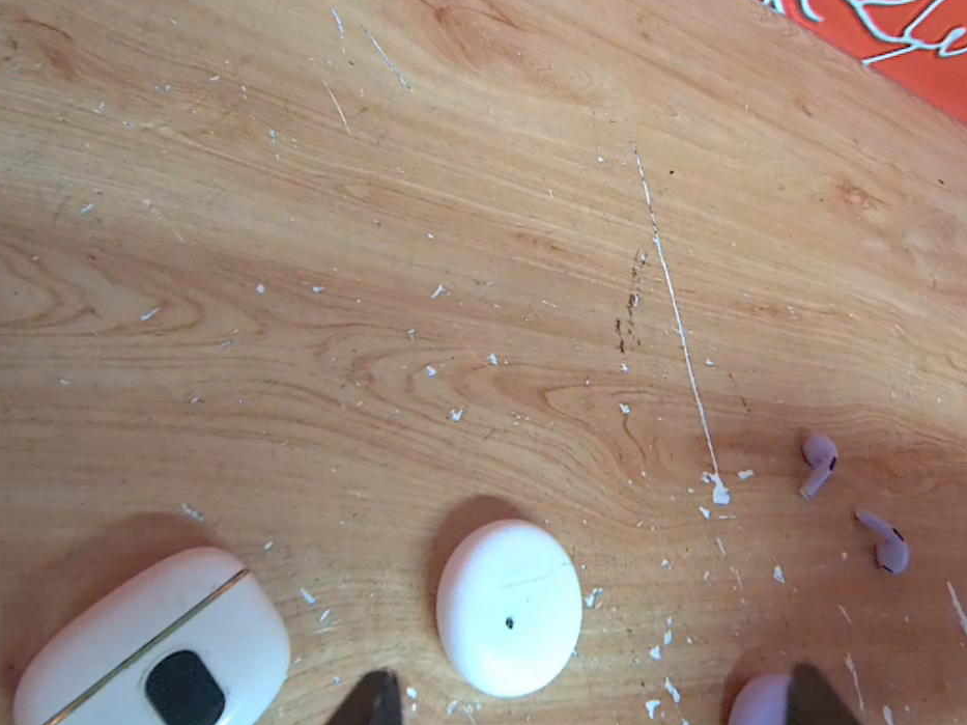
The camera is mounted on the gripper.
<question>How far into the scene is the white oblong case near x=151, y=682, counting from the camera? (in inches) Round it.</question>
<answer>approximately 6 inches</answer>
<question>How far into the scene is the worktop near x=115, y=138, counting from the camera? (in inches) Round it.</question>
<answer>approximately 9 inches</answer>
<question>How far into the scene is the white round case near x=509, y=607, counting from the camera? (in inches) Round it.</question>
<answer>approximately 9 inches</answer>
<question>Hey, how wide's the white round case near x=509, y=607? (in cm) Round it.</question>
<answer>approximately 5 centimetres</answer>
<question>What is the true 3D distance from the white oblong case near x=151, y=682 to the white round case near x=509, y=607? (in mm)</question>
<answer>approximately 96 millimetres</answer>
